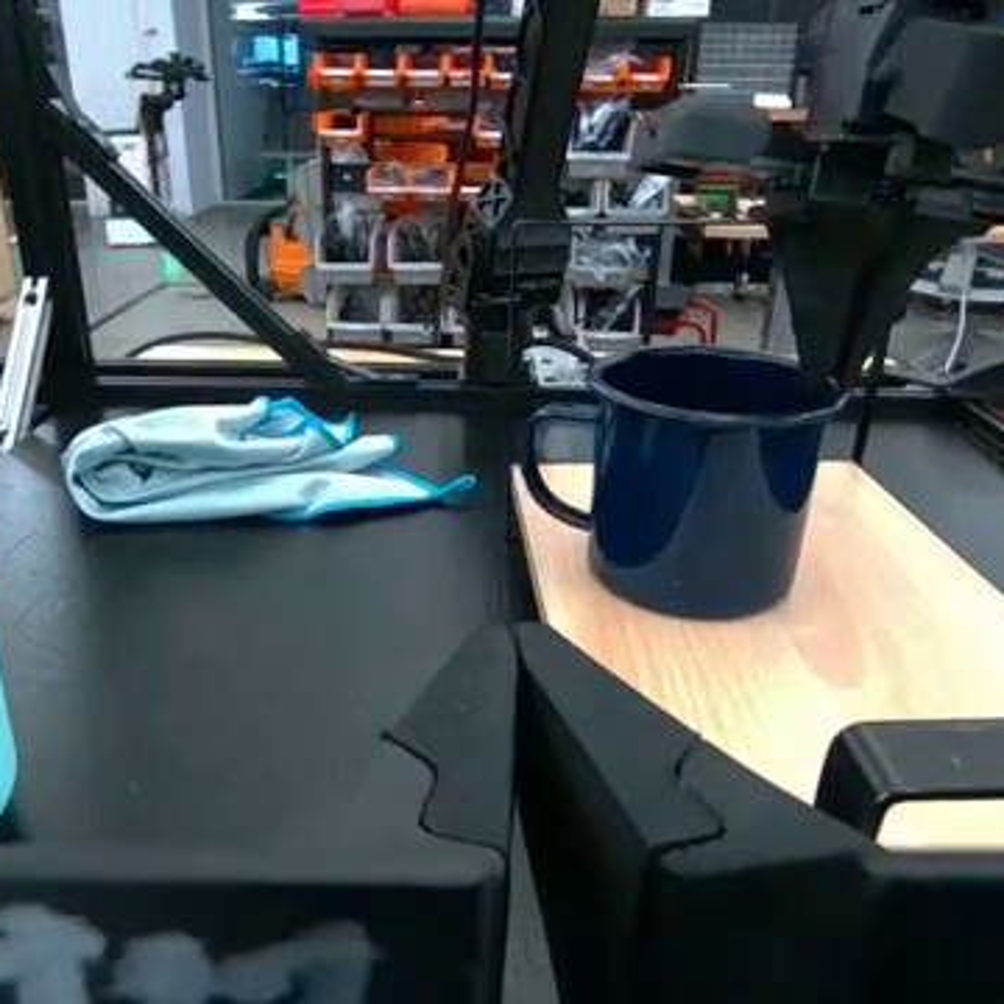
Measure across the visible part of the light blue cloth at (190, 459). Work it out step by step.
Physical size ~ 20.8 cm
Opposite edges: (62, 462), (391, 456)
Size in the image = sqrt((391 - 62)**2 + (462 - 456)**2) = 329 px
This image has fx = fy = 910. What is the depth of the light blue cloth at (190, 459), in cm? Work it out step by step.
Depth = focal length * physical size / size in the image = 910 * 20.8 / 329 = 57.5 cm
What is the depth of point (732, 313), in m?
3.551
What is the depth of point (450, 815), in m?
0.061
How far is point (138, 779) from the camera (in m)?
0.349
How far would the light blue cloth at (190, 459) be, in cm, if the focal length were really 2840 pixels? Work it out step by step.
Depth = focal length * physical size / size in the image = 2840 * 20.8 / 329 = 179.6 cm
